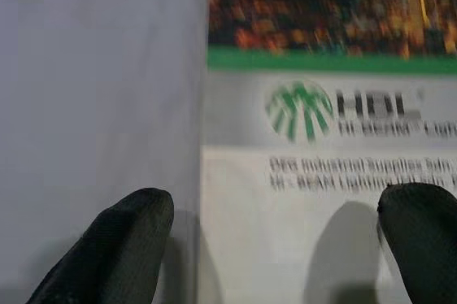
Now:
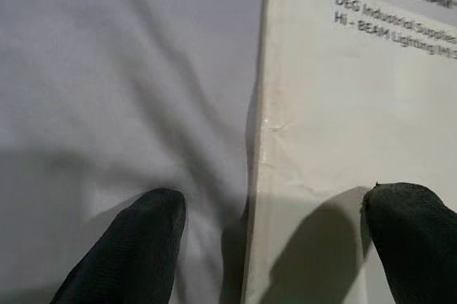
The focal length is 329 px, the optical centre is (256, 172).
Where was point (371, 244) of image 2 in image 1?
on the gripper
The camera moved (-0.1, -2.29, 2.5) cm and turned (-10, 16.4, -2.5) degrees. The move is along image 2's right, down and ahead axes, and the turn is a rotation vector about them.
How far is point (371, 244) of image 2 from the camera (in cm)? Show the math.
In image 1: it moves with the camera, so can't triangulate
Depth by eye ≈ 11.0 cm
